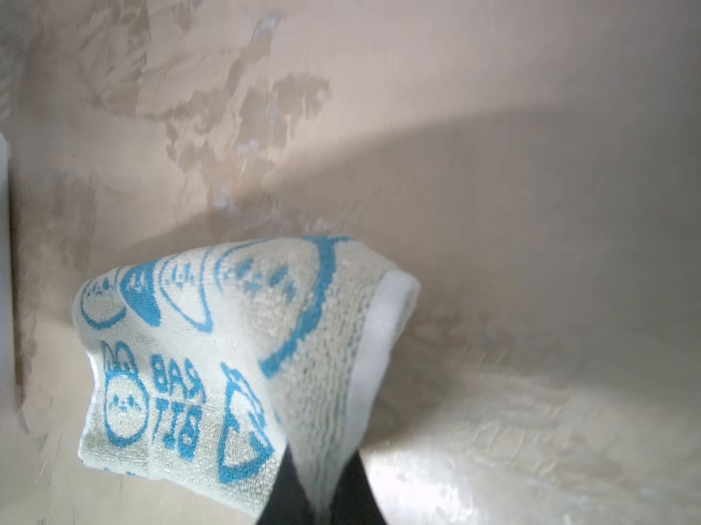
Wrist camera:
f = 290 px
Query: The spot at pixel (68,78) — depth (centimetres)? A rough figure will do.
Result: approx. 24 centimetres
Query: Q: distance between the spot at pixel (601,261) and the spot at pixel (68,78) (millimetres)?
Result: approx. 408 millimetres
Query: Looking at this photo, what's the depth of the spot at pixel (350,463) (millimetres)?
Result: approx. 71 millimetres
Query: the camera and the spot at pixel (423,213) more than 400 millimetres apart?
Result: nope
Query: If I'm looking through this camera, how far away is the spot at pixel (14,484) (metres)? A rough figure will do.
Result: approx. 0.27 metres
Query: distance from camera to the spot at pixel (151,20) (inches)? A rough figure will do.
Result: approx. 8 inches
